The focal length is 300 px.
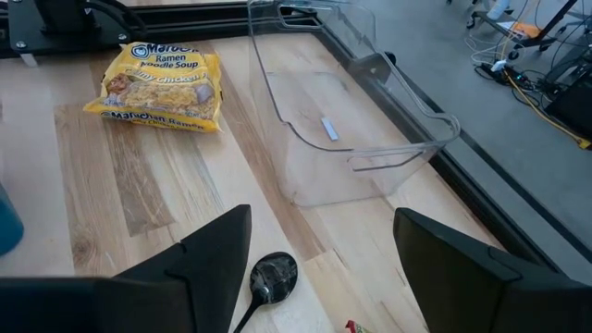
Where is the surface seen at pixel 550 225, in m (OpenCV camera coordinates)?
(1.399, 0.313, 1.632)

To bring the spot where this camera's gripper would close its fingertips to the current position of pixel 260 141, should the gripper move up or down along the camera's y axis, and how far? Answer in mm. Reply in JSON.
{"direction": "up", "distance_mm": 52}

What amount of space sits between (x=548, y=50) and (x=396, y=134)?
11.919ft

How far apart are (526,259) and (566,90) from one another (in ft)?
8.952

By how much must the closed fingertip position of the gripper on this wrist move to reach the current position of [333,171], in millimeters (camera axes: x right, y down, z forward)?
(23, -15, 161)

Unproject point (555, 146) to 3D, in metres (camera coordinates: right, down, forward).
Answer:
(1.827, -0.152, 2.093)

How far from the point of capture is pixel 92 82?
1.215 ft

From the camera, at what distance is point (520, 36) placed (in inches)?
113.07

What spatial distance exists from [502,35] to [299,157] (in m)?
3.748

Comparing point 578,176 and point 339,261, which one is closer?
point 339,261

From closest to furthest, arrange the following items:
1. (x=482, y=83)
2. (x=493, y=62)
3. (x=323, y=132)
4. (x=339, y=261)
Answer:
(x=339, y=261) < (x=323, y=132) < (x=482, y=83) < (x=493, y=62)

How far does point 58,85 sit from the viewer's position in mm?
358

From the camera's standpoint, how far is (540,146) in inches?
81.12

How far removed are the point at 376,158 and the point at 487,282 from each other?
20.8cm

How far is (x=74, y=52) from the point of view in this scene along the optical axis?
37.6 centimetres

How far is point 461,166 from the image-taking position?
38.4 centimetres

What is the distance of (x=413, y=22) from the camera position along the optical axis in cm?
295.8

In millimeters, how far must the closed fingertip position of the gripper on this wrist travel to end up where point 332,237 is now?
207

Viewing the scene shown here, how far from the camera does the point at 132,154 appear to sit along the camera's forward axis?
32.0cm

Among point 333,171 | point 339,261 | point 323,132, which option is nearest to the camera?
point 333,171

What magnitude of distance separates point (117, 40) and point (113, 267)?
300 mm

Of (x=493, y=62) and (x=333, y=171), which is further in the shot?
(x=493, y=62)

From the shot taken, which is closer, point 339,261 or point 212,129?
point 339,261

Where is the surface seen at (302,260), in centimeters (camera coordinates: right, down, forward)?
(0.6, 8.8, 28.6)

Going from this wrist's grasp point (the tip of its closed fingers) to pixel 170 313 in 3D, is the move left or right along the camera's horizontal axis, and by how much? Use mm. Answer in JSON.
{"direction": "left", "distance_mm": 33}

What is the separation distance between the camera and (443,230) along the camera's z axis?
8.4 centimetres

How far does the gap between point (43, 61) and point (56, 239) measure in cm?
25.7
